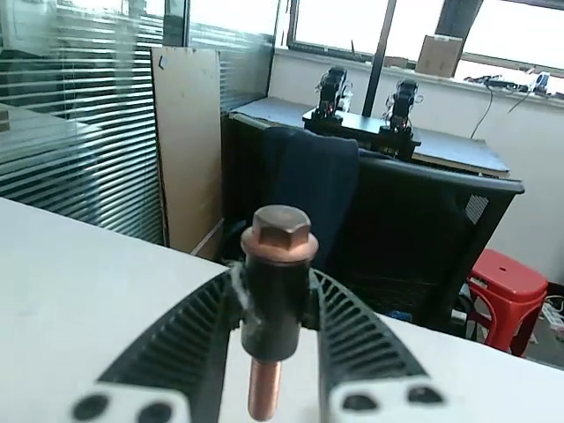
Is the cardboard box at (439,55) too wide relative to a 40 centimeters gripper opening? (yes/no)
Answer:
No.
Relative to the photo, should the red stool at (512,290) be pushed down or up so it arrives at the cardboard box at (439,55)?
Answer:
Up.
Seen from the camera, does the cardboard box at (439,55) have to move closer or farther to get over to the red stool at (512,290)?
Answer:
Closer.
